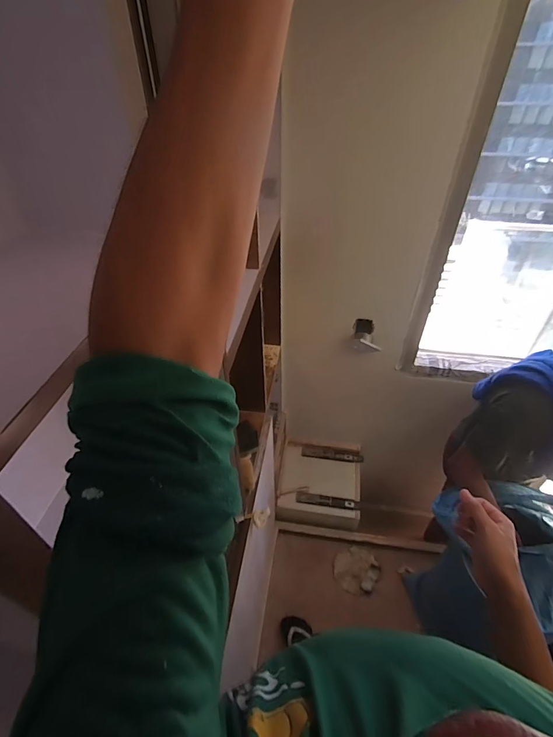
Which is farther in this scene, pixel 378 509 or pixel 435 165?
pixel 378 509

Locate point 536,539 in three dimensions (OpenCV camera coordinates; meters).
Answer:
(0.778, 0.512, 1.109)

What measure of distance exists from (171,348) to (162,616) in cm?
12.4

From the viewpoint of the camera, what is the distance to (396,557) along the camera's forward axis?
143.9 cm

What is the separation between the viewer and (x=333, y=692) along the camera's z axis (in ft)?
0.914

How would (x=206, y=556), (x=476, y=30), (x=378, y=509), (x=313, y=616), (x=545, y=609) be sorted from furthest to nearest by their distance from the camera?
(x=378, y=509)
(x=313, y=616)
(x=545, y=609)
(x=476, y=30)
(x=206, y=556)

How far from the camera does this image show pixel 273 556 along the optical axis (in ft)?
4.720

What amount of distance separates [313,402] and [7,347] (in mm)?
1305

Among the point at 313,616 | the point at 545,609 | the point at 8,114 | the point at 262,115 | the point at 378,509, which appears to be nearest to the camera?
the point at 262,115

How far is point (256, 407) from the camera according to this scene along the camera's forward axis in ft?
3.617

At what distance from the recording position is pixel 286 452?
1663 millimetres

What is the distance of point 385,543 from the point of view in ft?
4.851

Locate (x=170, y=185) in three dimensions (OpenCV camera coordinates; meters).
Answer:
(-0.053, -0.091, 0.184)

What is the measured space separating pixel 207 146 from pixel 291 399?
1452 millimetres

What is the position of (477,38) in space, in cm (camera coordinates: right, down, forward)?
(41.9, -68.9, 77.3)

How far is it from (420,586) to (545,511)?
0.506m

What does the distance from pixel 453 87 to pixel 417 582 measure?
1496 mm

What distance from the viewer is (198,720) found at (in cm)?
15.5

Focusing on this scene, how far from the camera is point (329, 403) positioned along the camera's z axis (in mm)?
1627

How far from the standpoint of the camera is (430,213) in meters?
1.040

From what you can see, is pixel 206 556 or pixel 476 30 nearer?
pixel 206 556

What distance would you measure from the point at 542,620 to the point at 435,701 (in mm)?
978

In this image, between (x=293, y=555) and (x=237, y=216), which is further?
(x=293, y=555)
